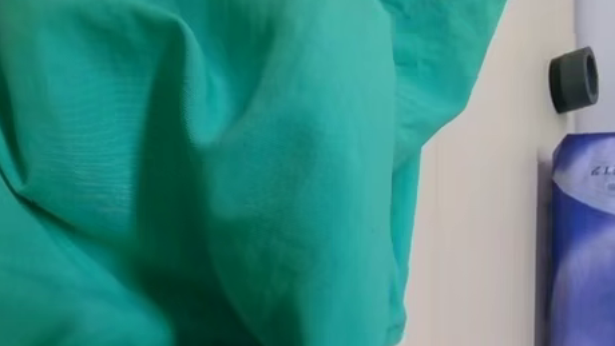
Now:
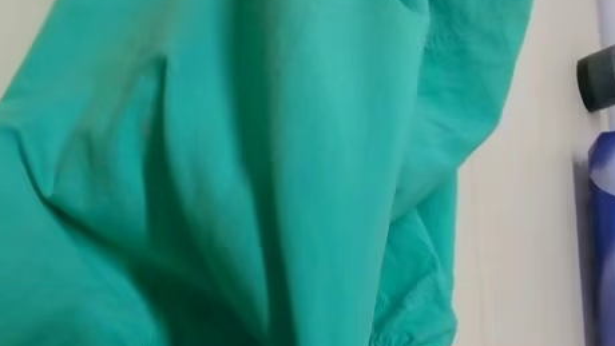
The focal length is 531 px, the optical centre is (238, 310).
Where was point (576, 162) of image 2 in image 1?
[541, 162]
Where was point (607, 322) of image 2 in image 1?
[557, 323]
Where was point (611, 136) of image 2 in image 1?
[576, 139]
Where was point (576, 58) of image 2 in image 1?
[550, 56]
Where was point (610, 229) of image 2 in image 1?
[567, 231]
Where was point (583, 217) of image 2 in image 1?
[543, 217]
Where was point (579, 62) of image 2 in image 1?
[552, 61]
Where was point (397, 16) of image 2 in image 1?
out of view
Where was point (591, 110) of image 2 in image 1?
[559, 111]
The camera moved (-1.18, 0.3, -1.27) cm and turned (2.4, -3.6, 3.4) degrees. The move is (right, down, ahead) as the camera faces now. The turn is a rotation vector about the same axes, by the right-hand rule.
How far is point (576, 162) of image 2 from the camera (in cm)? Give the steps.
Same point in image 1: (541, 162)
Lens distortion: small
Without the rotation = (541, 162) rotated by (-2.4, 3.6, -3.4) degrees = (574, 161)
Parallax in x = 574 - 576 = -2 px, too small to triangulate
Depth by eye ≈ 53.8 cm
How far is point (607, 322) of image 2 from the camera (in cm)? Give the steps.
Same point in image 1: (557, 323)
Lens distortion: small
Without the rotation = (557, 323) rotated by (-2.4, 3.6, -3.4) degrees = (606, 325)
Parallax in y = 325 - 322 = 3 px, too small to triangulate
Depth by eye ≈ 48.3 cm
